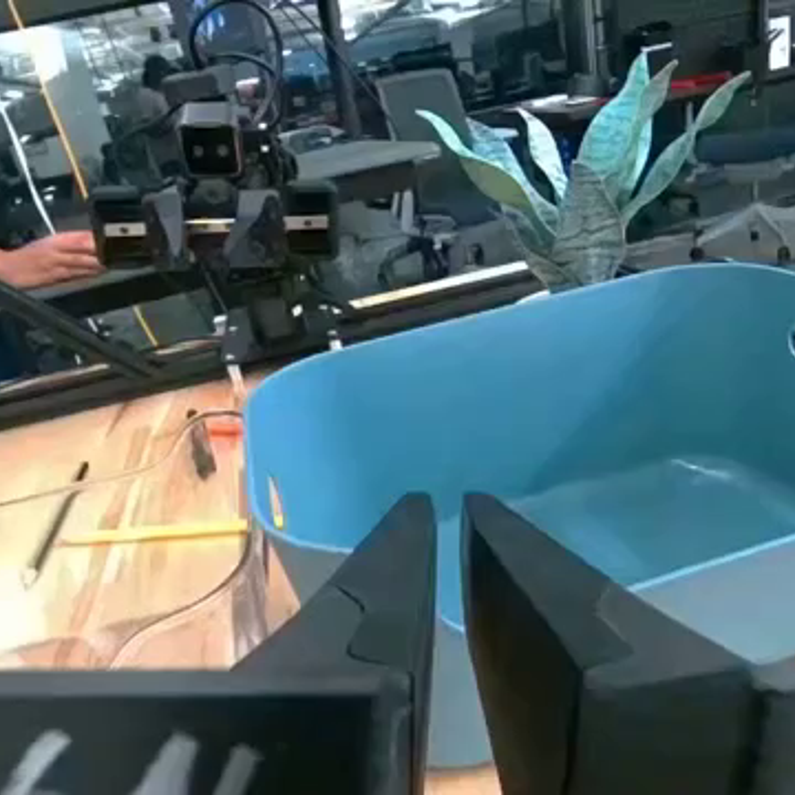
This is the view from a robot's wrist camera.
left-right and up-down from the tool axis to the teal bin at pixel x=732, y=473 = right 18.6 cm, down 12.6 cm
